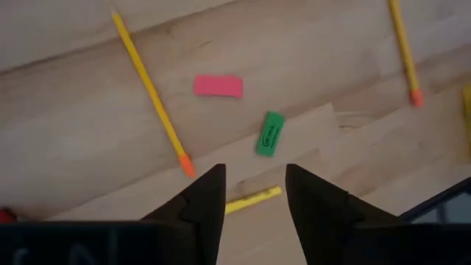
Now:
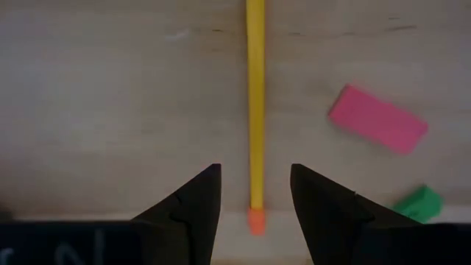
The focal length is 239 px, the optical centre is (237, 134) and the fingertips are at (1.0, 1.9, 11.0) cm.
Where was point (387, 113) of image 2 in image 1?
[220, 80]
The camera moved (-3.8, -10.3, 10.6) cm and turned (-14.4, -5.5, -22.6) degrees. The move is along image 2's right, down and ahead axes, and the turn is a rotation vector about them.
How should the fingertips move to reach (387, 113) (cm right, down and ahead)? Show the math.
Match in image 1: (220, 80)
Lens distortion: small
Without the rotation = (220, 80) rotated by (14.4, 5.5, 22.6) degrees = (279, 15)
Disparity in x = 279 − 387 = -108 px
Pixels from centre = 279 − 237 = 42 px
Depth = (focal length × move right − pixels from centre × move ahead) ÷ disparity = (239 × (-3.8) − 42 × 10.6) ÷ (-108) = (-908.2 − 445.2) ÷ (-108) = -1353.4 ÷ (-108) = 12.5 cm
Right of the camera ≈ 8.0 cm
Down from the camera ≈ -1.1 cm
From the fingertips = (right, down, depth) − fingertips = (8.0, -1.1, 12.5) − (1.0, 1.9, 11.0) = (7.0, -3.0, 1.5) cm
Between the fingers? no
